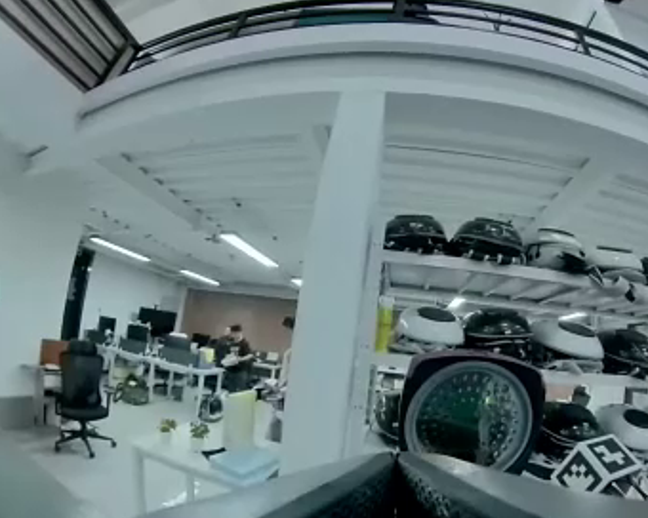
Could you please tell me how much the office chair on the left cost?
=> I can't tell the chair's price from a photo.
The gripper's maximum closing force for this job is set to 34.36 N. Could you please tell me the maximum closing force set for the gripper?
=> The maximum closing force is set to 34.36 N.
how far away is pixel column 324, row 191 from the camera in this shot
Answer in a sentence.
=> From where the picture was taken, pixel column 324, row 191 is about 1.21 m away.
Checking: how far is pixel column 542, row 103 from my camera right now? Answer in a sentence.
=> The image puts pixel column 542, row 103 at a depth of 1.12 m.
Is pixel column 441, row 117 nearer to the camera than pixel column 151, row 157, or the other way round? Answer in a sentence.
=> Weighing pixel column 151, row 157 against pixel column 441, row 117 for camera distance, the nearer is pixel column 441, row 117.
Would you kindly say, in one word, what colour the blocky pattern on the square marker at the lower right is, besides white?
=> Black.
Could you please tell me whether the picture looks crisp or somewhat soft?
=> The picture looks somewhat soft, with little fine detail in the background.
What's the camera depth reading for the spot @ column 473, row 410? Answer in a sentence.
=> From the viewpoint of this photo, the spot @ column 473, row 410 is 0.40 m away.
